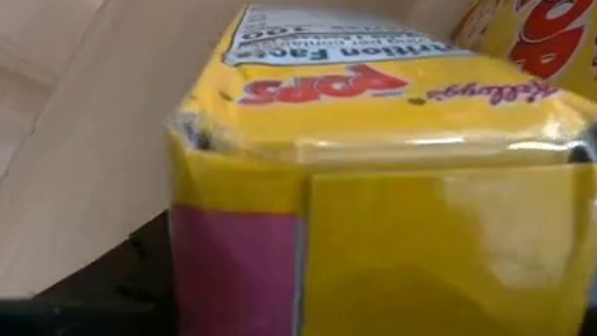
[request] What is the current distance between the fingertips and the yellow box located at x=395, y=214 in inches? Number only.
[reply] 2.4
